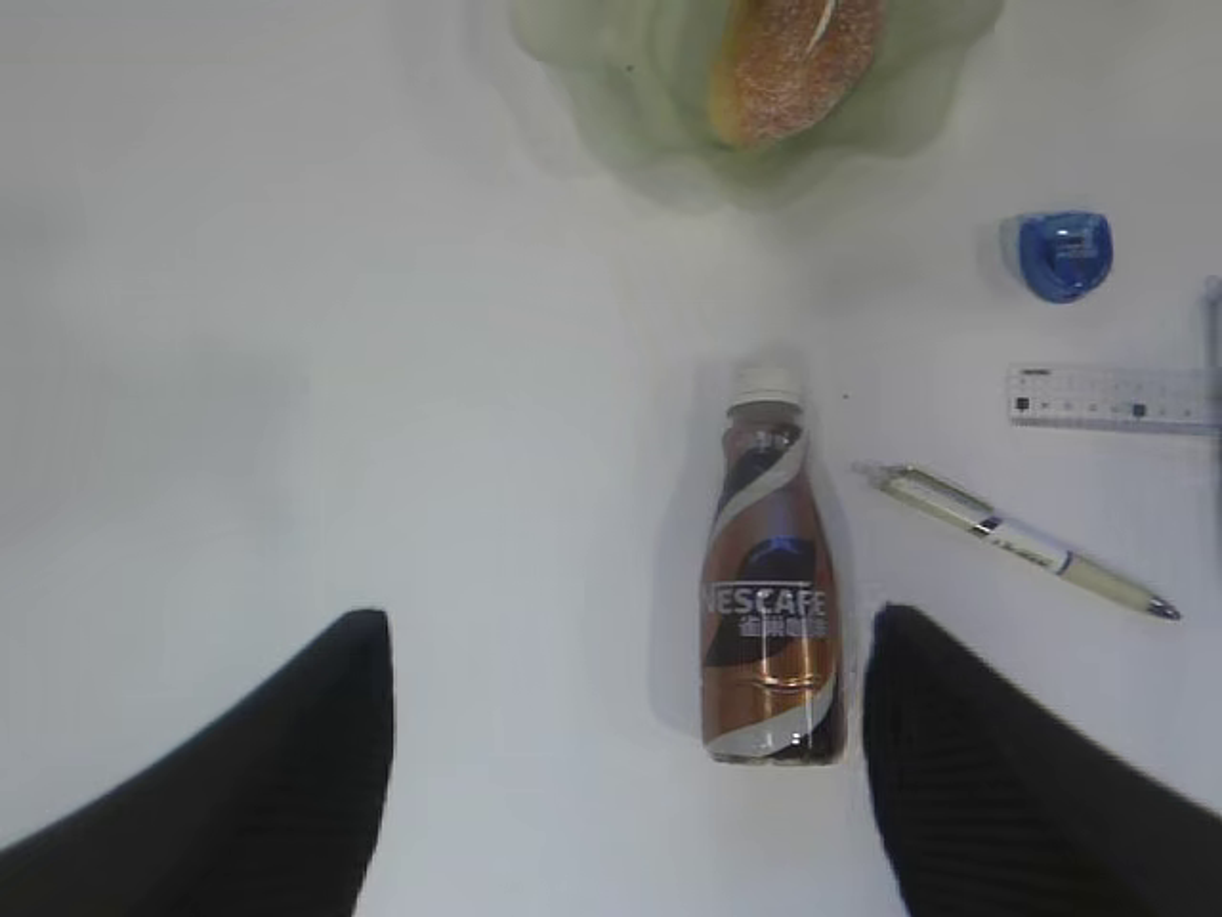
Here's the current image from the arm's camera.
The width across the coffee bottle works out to 5.1 centimetres.
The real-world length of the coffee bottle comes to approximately 16.2 centimetres.
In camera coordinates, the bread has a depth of 40.7 centimetres.
